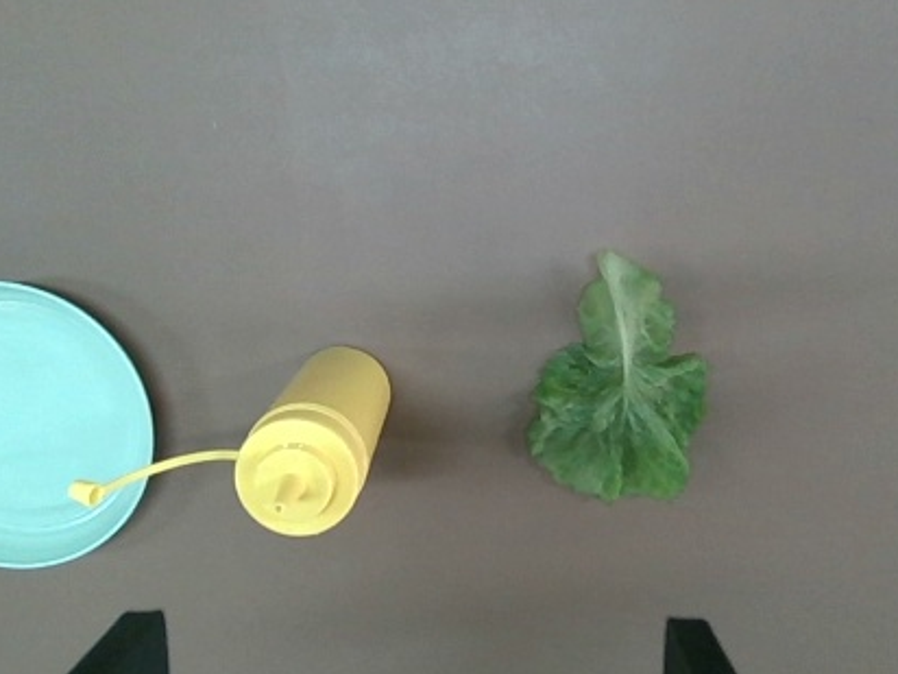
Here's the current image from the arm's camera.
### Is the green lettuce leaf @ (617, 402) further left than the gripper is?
no

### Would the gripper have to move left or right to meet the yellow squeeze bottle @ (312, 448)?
left

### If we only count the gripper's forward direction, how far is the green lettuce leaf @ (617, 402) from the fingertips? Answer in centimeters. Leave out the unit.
38.8

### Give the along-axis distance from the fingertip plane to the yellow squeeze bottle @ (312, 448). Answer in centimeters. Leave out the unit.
24.2

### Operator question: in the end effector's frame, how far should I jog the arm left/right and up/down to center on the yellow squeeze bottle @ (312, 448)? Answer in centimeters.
6.8 left; 2.6 down

